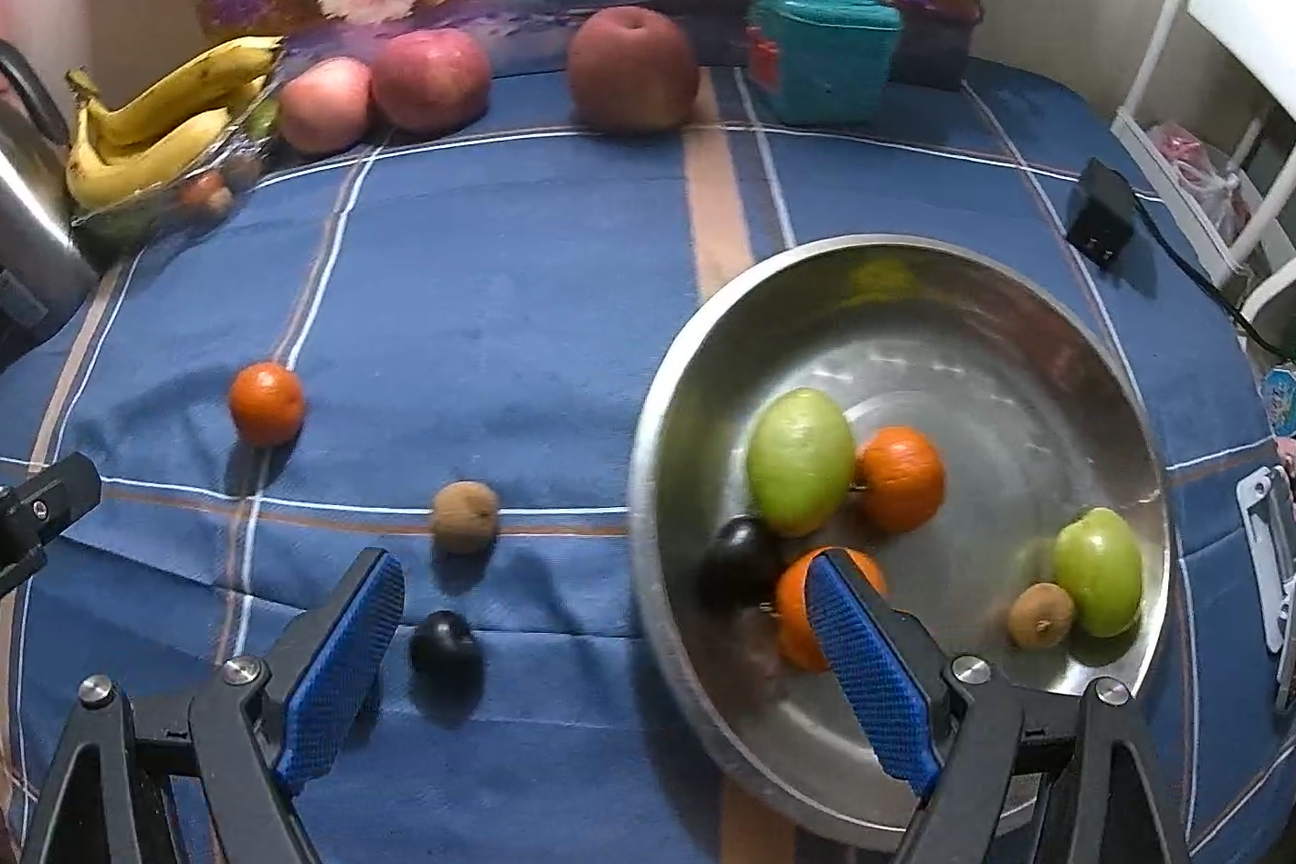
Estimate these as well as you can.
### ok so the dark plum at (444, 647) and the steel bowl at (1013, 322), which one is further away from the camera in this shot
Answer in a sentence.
The steel bowl is further away.

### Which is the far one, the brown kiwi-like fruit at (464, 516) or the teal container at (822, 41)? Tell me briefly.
Probably the teal container.

